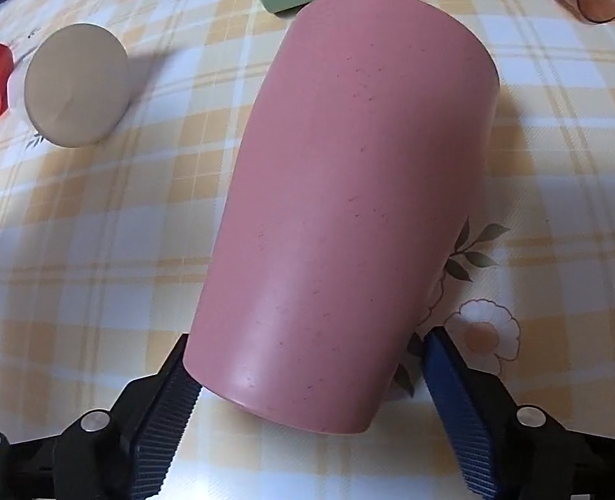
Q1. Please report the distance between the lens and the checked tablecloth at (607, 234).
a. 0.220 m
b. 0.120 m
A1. b

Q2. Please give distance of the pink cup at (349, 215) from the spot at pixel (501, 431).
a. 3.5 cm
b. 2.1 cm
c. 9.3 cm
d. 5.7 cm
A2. d

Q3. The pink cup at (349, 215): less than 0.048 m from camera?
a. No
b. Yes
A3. a

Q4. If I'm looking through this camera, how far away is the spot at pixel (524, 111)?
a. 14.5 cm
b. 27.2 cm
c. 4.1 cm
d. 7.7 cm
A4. a

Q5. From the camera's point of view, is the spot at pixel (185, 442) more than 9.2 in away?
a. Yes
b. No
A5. b

